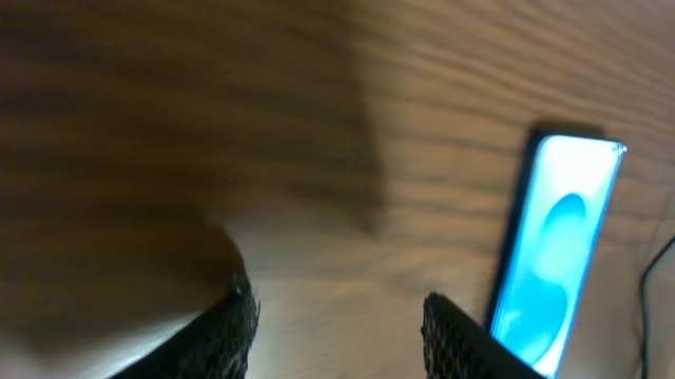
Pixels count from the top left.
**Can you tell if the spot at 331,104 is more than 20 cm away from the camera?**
Nope

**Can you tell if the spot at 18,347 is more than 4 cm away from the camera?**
Yep

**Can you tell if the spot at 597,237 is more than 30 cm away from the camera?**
Nope

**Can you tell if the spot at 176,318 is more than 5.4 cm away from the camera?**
Yep

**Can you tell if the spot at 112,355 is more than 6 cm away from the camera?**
Yep

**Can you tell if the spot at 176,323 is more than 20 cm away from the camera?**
Nope

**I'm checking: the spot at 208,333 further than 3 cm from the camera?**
Yep

